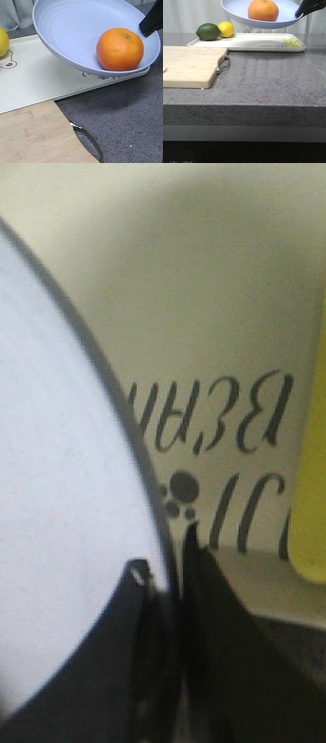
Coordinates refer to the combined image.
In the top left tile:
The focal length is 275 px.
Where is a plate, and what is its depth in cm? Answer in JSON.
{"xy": [68, 28], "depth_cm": 49.5}
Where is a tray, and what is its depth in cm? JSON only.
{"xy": [30, 78], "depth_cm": 57.4}
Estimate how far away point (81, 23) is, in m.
0.510
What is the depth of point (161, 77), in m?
0.581
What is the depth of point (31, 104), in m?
0.485
